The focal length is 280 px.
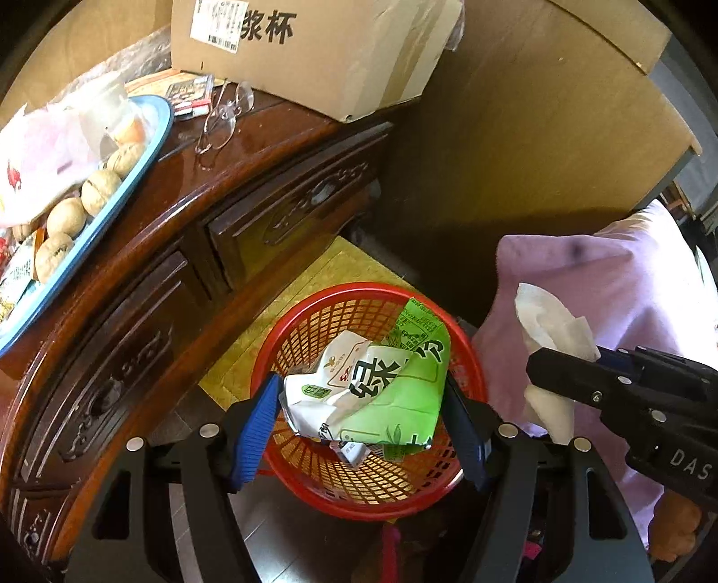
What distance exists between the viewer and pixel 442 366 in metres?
0.105

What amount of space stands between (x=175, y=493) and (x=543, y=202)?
0.905 metres

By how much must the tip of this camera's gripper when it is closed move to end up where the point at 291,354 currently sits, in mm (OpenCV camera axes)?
(-71, 16, 143)

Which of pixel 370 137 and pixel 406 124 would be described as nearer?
pixel 370 137

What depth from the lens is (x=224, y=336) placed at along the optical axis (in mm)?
357

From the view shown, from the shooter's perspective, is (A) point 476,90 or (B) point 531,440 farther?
(A) point 476,90

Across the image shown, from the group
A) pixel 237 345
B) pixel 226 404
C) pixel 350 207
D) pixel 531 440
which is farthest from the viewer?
pixel 350 207

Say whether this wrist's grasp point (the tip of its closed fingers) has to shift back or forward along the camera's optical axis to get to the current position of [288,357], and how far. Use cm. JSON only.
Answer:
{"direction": "forward", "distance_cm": 13.8}

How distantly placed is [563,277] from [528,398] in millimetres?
178

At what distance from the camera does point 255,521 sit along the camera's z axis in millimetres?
401

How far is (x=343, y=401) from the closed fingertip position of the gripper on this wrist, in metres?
0.029

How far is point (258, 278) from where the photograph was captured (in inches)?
13.71

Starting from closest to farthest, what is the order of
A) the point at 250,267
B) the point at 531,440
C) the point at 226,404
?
the point at 531,440 → the point at 250,267 → the point at 226,404

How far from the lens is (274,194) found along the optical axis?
257 mm

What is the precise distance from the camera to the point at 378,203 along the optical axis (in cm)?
62.0

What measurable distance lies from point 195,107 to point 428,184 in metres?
0.438

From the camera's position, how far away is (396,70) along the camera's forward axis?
0.214 m

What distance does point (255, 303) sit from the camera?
1.253 feet

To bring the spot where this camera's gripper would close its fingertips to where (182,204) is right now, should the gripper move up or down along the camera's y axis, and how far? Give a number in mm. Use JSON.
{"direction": "up", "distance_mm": 110}

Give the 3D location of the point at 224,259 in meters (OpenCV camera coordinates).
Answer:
(-0.138, -0.046, 0.253)

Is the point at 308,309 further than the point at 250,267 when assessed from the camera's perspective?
No

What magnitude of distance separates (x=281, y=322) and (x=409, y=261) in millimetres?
520

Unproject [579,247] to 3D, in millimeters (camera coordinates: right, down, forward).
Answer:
(212, -56, 201)

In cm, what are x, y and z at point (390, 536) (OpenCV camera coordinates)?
(4.4, 34.3, 30.1)

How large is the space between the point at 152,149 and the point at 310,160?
0.574ft

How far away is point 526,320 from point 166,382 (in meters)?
0.379

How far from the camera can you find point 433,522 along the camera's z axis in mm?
304
